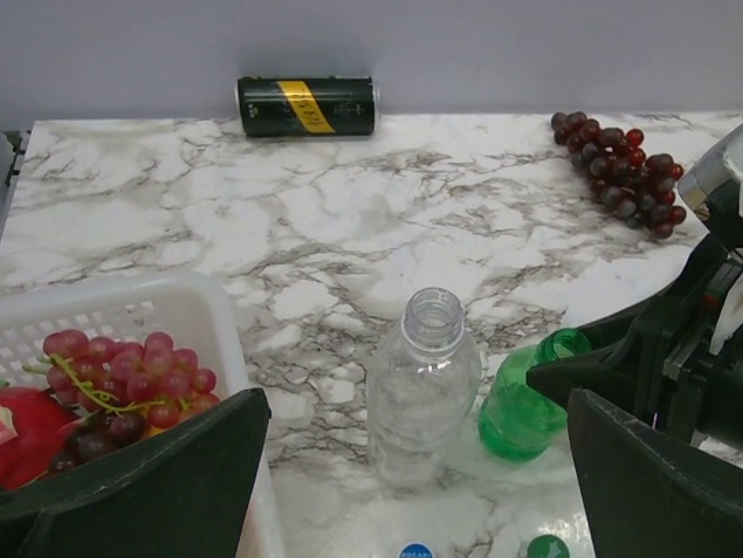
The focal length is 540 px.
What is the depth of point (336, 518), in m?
0.398
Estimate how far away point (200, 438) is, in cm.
11.0
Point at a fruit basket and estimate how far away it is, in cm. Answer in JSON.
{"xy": [183, 305], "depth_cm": 36.7}
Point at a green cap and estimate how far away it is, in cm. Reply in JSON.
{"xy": [549, 551], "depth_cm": 39.3}
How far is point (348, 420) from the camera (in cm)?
43.8
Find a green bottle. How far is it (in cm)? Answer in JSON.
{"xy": [518, 425], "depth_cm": 36.2}
